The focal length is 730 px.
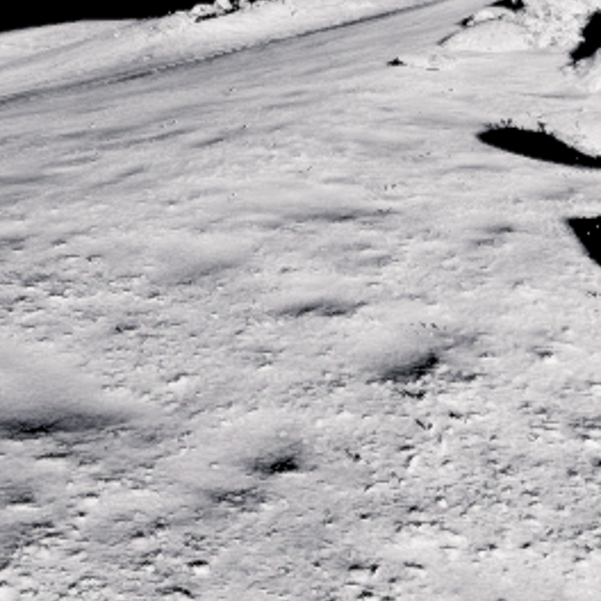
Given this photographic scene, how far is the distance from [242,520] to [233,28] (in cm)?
4703

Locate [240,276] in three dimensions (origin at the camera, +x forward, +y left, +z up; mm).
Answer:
(6080, 508, 163)

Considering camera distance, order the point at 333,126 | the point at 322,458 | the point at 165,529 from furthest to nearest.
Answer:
the point at 333,126, the point at 322,458, the point at 165,529

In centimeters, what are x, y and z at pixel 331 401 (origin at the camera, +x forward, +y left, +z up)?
(430, -17, -60)

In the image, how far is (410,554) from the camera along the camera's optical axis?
3.10 metres

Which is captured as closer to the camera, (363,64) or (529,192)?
(529,192)

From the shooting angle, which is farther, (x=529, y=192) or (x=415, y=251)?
(x=529, y=192)

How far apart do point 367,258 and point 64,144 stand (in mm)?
6216

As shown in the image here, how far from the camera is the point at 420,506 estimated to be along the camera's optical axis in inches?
135

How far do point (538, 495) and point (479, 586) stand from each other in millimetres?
828

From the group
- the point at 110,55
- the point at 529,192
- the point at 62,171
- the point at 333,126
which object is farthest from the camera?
the point at 110,55

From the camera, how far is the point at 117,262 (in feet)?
20.5

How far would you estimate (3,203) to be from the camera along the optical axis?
26.1ft

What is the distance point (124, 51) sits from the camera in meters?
46.0

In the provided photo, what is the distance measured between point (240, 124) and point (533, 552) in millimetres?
8379

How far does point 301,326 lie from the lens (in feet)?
17.2

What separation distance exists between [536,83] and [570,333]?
838 cm

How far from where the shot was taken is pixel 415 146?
976 centimetres

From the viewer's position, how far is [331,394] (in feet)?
14.4

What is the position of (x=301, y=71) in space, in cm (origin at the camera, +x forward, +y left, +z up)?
(1430, 11, 387)

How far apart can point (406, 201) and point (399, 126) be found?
2.92m

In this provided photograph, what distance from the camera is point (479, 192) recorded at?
8153 millimetres

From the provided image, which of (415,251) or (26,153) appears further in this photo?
(26,153)
